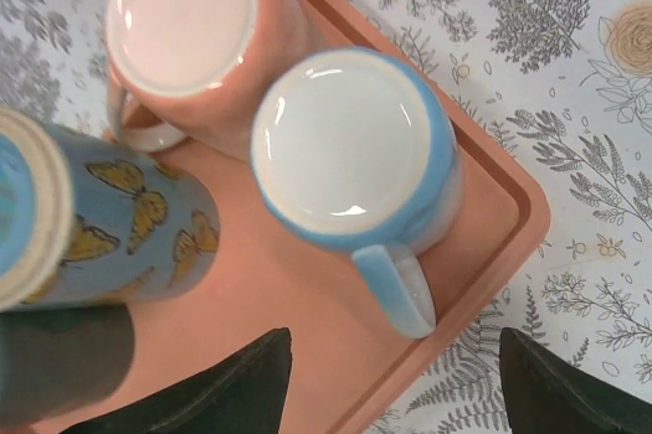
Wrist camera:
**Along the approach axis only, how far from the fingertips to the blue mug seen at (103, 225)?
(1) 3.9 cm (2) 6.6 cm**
2

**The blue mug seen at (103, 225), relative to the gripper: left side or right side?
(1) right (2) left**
2

